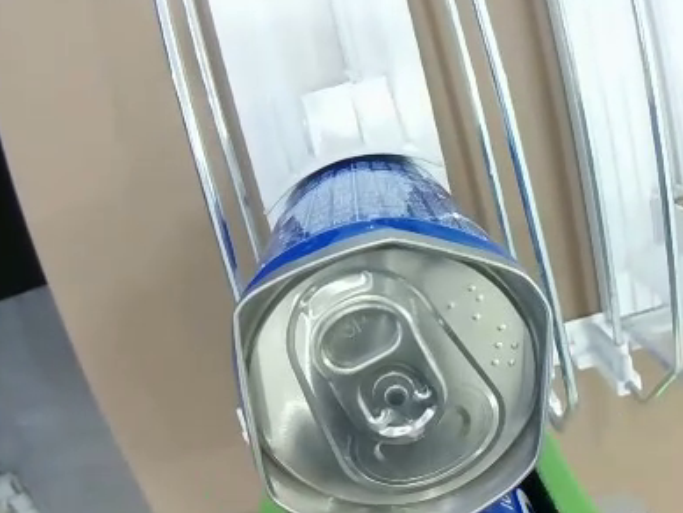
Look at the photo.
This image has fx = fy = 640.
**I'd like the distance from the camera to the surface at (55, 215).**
Approximately 232 mm.

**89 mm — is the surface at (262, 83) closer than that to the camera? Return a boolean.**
False

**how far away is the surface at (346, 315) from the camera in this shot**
Approximately 90 mm.

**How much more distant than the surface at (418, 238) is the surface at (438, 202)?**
Approximately 24 mm.

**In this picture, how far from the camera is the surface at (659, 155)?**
Approximately 217 mm.

